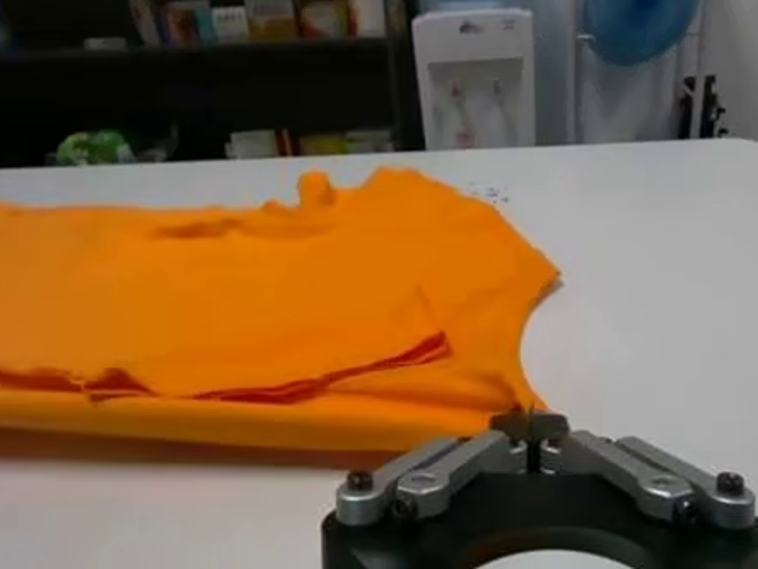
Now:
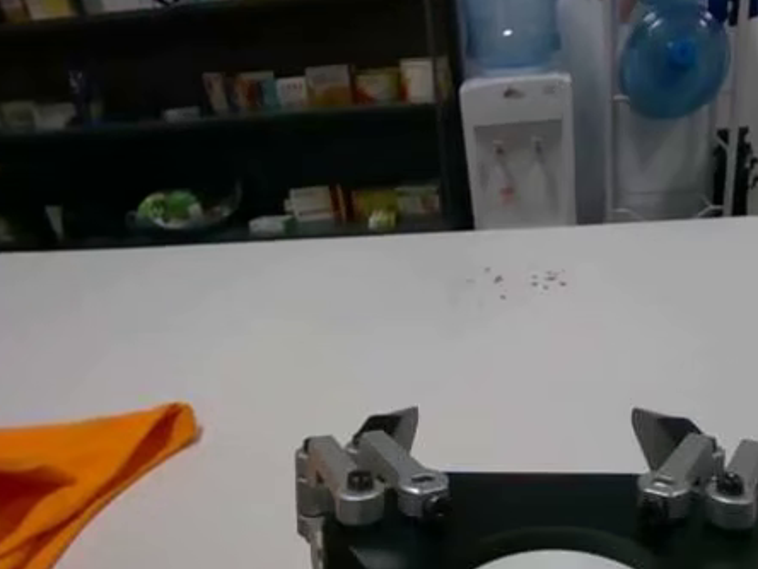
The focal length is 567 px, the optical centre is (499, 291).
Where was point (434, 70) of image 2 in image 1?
[385, 2]
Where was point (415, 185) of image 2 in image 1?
[367, 130]
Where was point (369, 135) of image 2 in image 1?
[317, 75]
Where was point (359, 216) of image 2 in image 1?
hidden
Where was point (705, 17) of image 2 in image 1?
out of view
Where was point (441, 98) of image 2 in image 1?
[393, 32]
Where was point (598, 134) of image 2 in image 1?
[561, 80]
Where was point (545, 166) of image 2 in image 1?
[504, 109]
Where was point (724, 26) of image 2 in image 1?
out of view
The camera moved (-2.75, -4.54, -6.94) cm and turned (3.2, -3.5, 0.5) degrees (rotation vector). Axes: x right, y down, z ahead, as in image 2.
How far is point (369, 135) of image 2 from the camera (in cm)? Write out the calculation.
In image 1: (317, 75)
Lens distortion: small
Corrected for the turn = (317, 75) rotated by (-3.2, 3.5, -0.5) degrees = (356, 115)
Parallax in y = 115 - 135 = -20 px
Pixels from centre = 115 - 291 = -176 px
Depth = (focal length * move down - pixels from centre * move ahead) / parallax = (567 * (-4.54) - (-176) * (-6.94)) / (-20) = (-2574.18 - 1221.44) / (-20) = -3795.62 / (-20) = 189.8 cm
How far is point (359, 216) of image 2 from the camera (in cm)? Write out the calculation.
In image 1: hidden, so can't triangulate
Depth by eye ~ 191.2 cm
